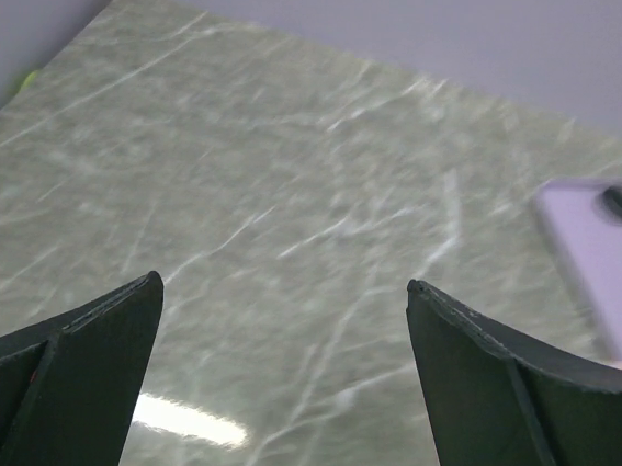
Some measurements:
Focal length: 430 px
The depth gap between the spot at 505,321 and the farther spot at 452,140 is 12.7 cm.
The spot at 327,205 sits 42.5 cm from the camera.
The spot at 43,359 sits 8.0 cm from the camera.
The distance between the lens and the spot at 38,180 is 38.0 cm.
